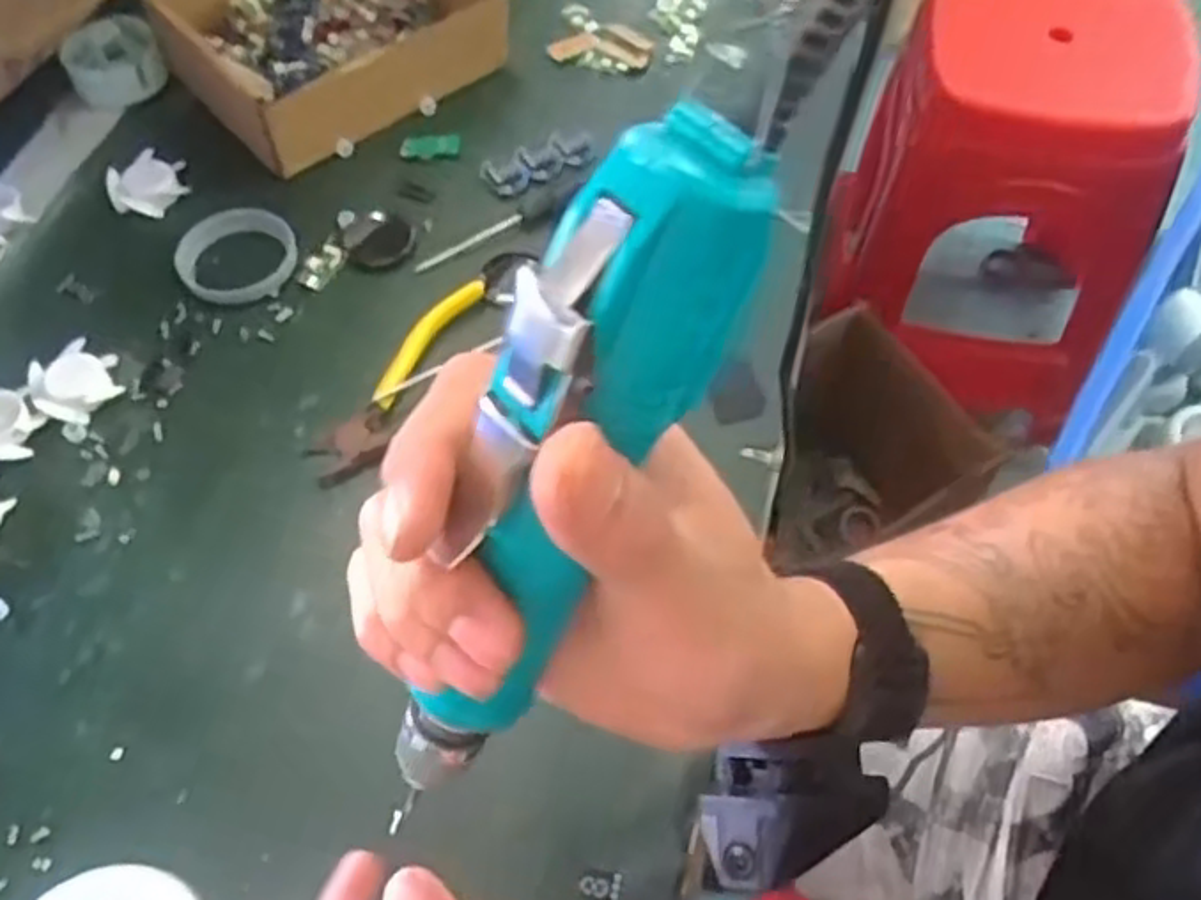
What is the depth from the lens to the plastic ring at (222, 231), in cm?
55.0
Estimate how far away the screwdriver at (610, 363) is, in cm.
22.9
